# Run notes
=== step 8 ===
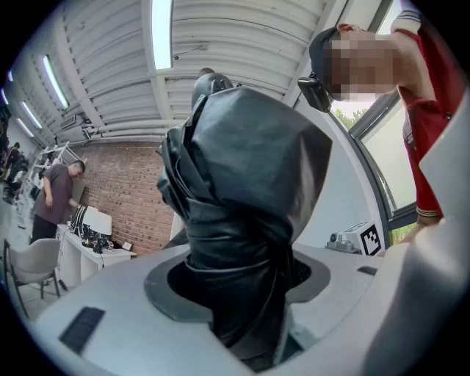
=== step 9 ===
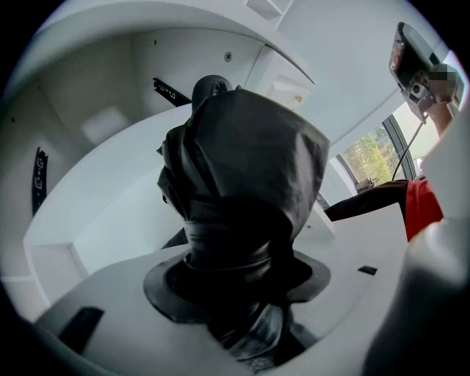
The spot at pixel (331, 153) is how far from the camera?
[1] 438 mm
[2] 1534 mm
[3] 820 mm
3

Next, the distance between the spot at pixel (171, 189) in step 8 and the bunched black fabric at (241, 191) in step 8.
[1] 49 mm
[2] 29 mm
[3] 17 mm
1

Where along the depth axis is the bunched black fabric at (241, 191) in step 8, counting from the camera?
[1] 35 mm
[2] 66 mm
2

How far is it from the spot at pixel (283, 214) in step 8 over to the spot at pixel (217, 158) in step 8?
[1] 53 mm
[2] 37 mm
1

